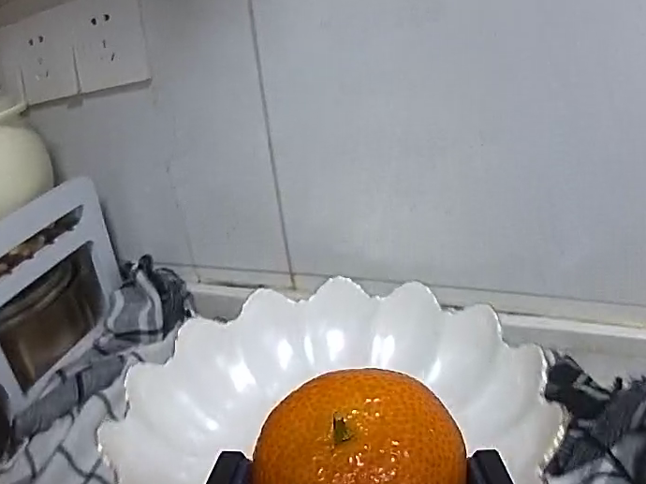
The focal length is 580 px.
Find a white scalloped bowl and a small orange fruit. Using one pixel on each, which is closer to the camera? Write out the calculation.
White scalloped bowl: at (196, 406), depth ~ 40.3 cm
Small orange fruit: at (357, 469), depth ~ 10.3 cm
Depths: 10.3 < 40.3
Answer: small orange fruit
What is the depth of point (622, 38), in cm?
31.3
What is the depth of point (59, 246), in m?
0.462
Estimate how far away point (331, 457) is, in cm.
10.5
